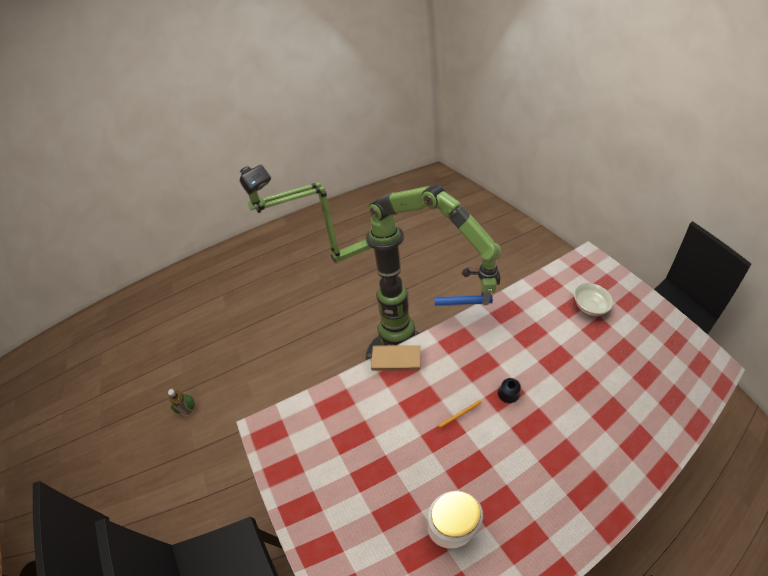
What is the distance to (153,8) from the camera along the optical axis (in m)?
1.91

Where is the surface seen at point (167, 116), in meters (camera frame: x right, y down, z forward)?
(-1.815, -1.438, 2.521)

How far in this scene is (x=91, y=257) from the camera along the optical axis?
2795 mm

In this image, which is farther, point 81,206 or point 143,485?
point 81,206

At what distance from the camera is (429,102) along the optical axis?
367.2 centimetres

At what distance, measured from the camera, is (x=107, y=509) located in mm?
1575

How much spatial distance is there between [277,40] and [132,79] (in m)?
1.26

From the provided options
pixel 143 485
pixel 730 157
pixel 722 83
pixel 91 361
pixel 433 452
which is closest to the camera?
pixel 433 452

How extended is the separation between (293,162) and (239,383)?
85.08 inches

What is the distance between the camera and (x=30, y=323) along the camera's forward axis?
2.69m

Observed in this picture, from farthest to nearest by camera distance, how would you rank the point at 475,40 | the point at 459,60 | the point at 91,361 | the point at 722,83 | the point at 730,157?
the point at 459,60
the point at 475,40
the point at 91,361
the point at 730,157
the point at 722,83

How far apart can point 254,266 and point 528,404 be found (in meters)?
2.61

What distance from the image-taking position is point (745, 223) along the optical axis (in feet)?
4.57

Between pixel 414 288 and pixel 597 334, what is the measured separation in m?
1.54

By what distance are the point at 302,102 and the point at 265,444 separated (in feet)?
9.70

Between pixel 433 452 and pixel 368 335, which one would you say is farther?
pixel 368 335

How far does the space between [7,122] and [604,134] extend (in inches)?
182.72

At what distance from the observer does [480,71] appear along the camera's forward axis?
2893 mm

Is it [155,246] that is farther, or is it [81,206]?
[155,246]

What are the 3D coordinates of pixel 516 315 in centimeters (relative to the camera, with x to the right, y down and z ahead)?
(54.2, 11.2, 145.2)

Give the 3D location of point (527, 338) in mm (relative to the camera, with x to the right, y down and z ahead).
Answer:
(558, 196, 1363)

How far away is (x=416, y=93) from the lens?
3535mm

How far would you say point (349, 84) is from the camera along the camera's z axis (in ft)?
10.36
